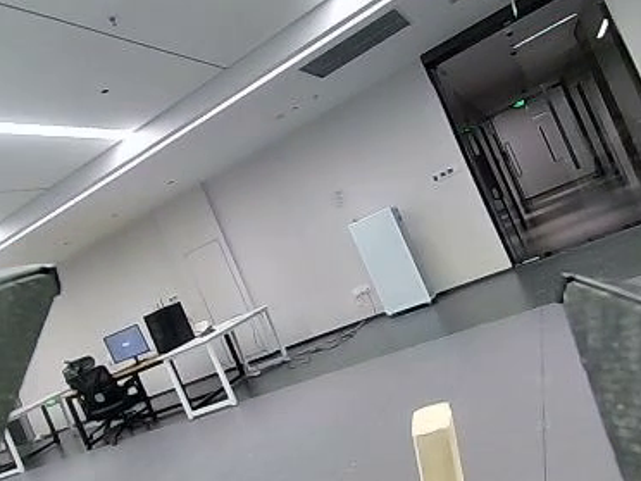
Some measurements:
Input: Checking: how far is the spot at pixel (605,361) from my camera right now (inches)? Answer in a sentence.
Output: In camera coordinates, the spot at pixel (605,361) has a depth of 3.3 inches.
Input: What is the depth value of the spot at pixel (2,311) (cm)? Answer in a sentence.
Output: Along the camera's viewing axis, the spot at pixel (2,311) is 7.8 centimeters out.
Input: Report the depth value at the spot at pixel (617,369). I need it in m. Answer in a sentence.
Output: The spot at pixel (617,369) has a depth from the camera of 0.080 meters.
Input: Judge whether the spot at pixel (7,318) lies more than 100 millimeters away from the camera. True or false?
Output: False.
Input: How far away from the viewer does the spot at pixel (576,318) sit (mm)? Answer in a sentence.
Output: The spot at pixel (576,318) is at a depth of 92 millimeters.
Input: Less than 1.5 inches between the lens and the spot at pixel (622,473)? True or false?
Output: False.
